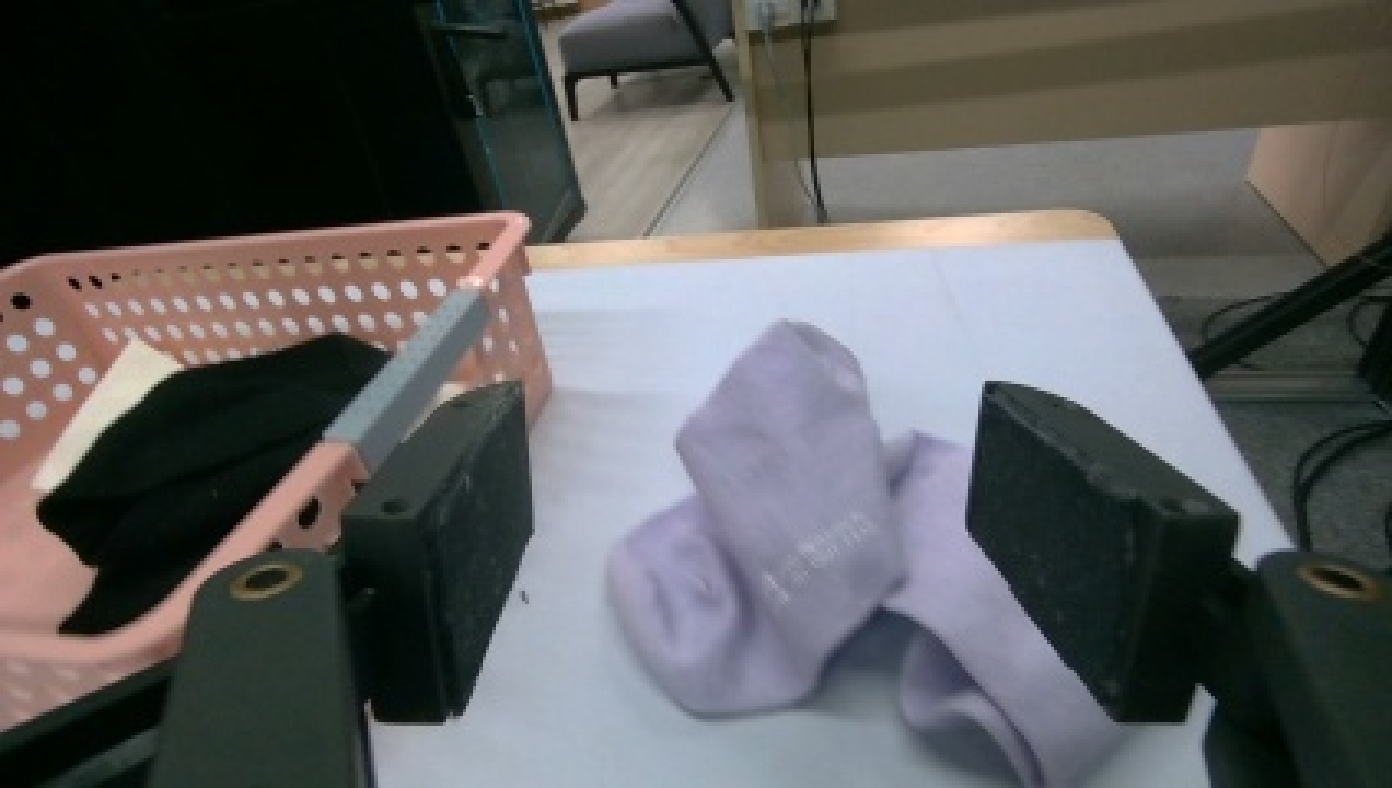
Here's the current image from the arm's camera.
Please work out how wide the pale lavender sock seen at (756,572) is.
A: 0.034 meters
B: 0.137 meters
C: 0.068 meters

C

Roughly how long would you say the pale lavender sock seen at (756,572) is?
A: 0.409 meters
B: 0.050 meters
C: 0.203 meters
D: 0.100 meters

D

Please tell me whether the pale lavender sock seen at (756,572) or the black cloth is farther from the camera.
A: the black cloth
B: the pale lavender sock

A

